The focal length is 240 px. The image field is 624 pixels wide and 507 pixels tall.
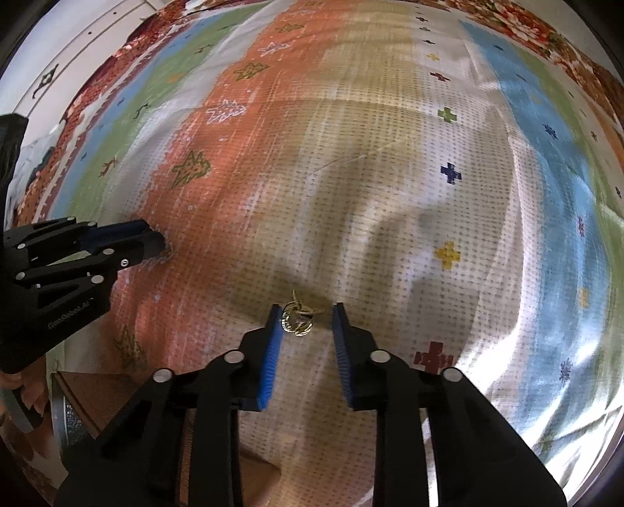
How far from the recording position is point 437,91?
0.151 meters

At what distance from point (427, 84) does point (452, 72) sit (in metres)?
0.056

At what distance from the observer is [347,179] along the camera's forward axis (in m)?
0.141

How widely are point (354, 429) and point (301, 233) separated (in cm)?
11.4

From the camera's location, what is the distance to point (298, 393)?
0.111m

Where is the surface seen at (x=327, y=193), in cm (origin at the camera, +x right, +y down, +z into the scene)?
(1.0, -3.7, 14.1)

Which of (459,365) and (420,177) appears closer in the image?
(459,365)

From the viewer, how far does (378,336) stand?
0.373ft

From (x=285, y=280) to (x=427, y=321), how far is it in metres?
0.080

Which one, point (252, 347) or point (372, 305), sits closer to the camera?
point (252, 347)

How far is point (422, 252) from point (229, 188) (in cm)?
13.0

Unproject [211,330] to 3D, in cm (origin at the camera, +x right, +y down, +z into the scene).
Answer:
(-5.8, 4.4, 12.6)

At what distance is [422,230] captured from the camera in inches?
4.91

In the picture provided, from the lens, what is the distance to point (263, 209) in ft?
0.475

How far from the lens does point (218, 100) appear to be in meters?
0.188

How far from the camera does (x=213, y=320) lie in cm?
12.8

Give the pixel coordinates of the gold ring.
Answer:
[298, 323]

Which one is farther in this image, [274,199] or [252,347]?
[274,199]
